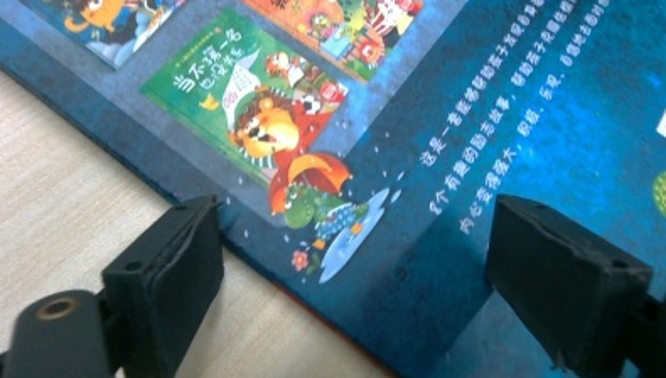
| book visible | true |
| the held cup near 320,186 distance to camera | held cup not visible |
